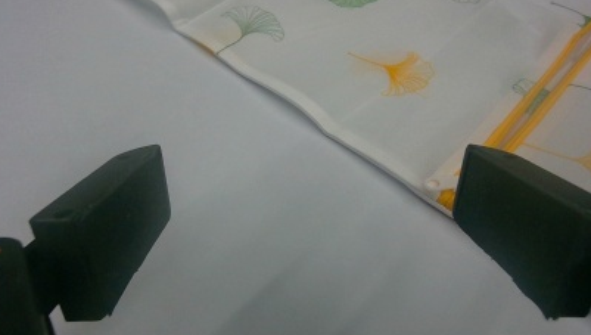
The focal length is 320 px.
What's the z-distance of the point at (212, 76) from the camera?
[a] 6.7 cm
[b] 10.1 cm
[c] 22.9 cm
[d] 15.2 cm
[c]
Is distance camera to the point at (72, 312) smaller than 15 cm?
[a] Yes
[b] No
[a]
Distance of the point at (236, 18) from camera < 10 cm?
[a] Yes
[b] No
[b]
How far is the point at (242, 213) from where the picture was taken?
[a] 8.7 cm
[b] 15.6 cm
[b]
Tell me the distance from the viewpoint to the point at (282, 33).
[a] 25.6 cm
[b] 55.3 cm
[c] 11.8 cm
[a]
